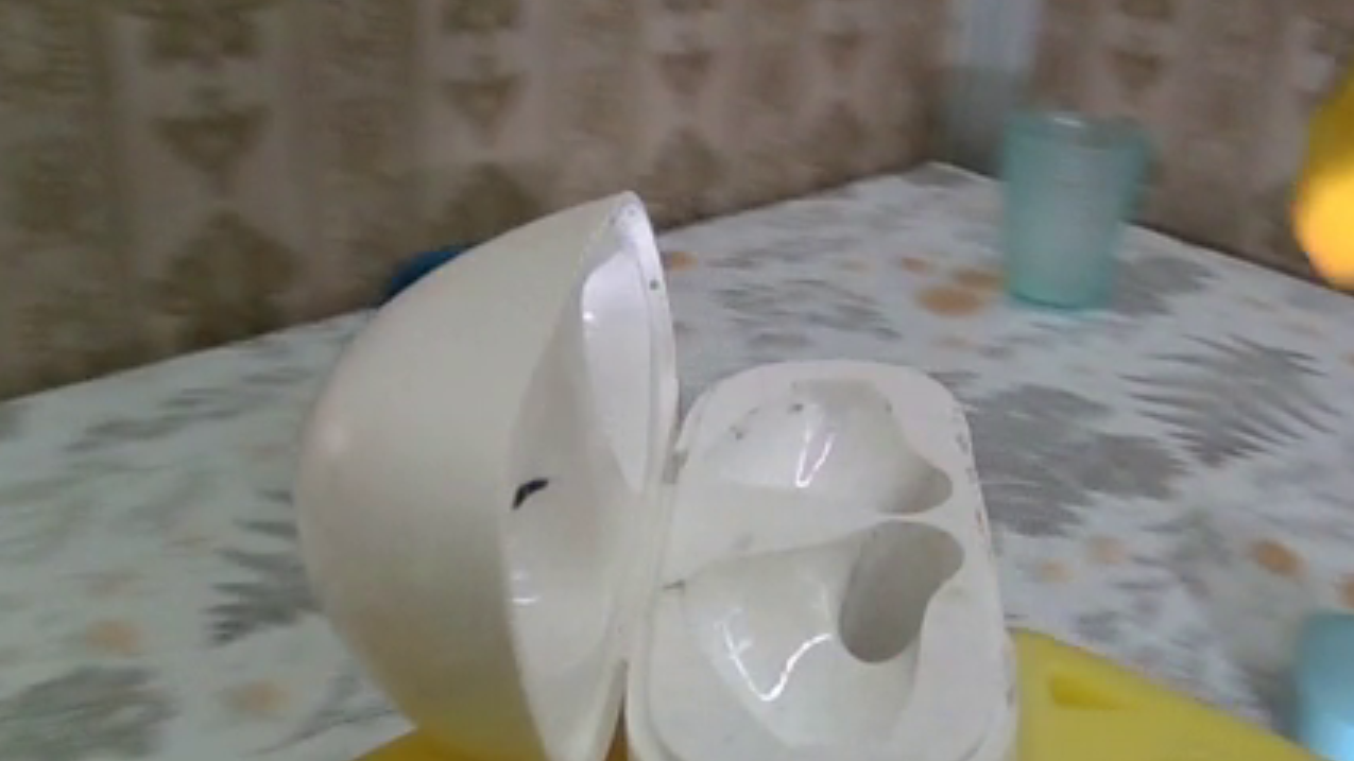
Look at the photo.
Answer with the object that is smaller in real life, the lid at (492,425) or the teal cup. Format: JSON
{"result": "lid"}
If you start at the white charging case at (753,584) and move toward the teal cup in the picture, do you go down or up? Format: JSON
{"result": "up"}
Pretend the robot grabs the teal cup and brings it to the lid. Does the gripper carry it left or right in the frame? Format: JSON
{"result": "left"}
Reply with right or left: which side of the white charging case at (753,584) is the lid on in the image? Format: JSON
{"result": "left"}
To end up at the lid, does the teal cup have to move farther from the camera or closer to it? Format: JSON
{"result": "closer"}
